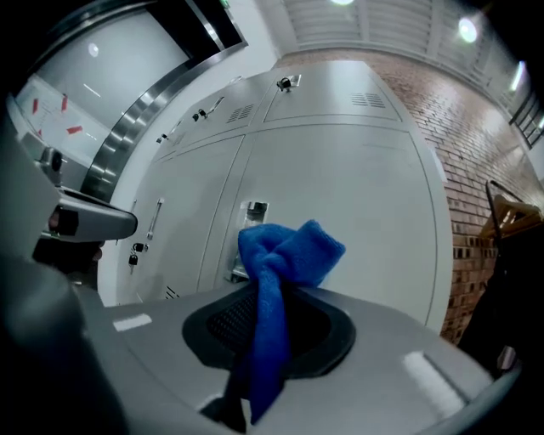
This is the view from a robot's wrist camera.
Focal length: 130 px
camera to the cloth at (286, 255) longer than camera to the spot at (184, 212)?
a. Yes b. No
b
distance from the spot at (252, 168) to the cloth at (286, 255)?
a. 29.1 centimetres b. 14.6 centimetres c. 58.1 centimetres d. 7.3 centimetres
b
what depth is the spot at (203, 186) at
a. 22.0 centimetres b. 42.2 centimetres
a
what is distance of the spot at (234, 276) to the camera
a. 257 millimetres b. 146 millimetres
b
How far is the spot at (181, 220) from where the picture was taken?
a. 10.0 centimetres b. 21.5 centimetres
b
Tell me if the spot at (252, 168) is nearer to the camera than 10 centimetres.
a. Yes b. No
b
